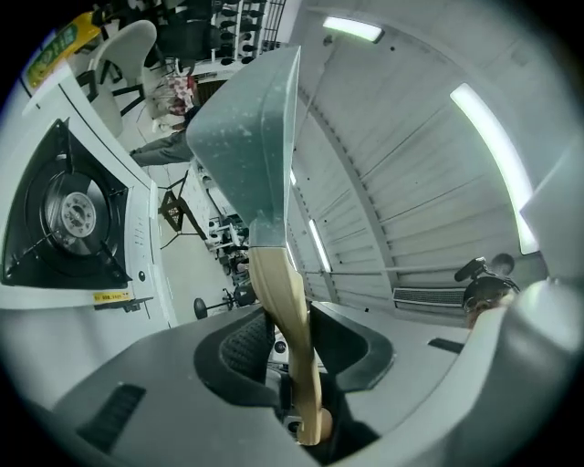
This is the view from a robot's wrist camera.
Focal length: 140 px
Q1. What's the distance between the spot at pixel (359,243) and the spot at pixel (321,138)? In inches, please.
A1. 86.5 inches

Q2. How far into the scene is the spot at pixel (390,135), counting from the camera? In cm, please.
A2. 127.2 centimetres

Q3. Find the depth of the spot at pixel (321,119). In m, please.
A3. 2.135 metres

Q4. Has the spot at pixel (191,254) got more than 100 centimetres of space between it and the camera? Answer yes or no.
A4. yes

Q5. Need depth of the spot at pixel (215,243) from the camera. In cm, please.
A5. 344.7 centimetres

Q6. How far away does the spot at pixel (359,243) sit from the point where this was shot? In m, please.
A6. 2.392 metres

